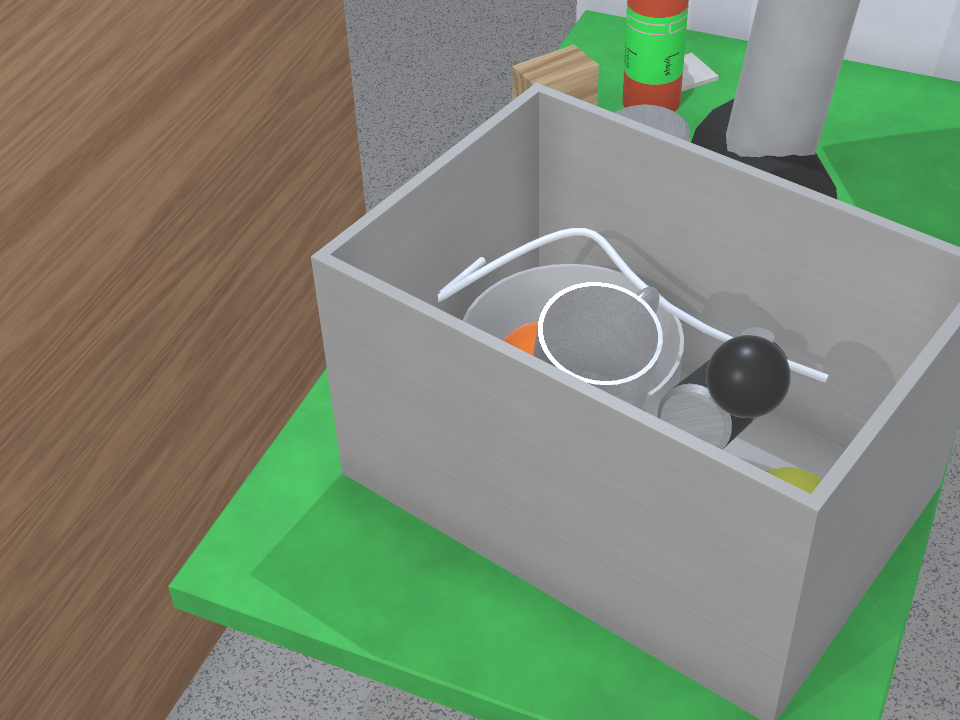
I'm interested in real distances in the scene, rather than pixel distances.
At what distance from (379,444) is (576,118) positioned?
29.1 centimetres

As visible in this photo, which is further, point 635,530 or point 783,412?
point 783,412

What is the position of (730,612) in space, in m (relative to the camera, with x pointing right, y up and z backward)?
(0.158, -0.159, -0.890)

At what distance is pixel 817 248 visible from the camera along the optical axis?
3.307 ft

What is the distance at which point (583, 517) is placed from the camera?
3.056ft

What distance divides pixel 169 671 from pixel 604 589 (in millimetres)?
989

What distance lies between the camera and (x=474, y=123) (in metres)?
2.770

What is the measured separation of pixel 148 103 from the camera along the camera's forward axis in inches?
56.19

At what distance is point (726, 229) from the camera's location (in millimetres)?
1052

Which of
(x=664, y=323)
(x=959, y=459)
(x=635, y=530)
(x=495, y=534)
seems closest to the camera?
(x=635, y=530)

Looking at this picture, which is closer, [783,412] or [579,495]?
[579,495]

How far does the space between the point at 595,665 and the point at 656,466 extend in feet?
0.633

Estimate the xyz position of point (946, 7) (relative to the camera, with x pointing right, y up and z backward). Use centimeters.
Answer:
(47.2, 35.7, -143.0)

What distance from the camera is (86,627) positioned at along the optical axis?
158.0 cm

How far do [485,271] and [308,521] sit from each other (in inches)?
9.15

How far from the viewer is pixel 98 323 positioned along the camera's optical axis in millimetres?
1446

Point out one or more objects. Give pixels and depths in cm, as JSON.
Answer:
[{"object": "ball", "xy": [748, 376], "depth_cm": 89.3}]

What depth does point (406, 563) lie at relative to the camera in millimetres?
1042
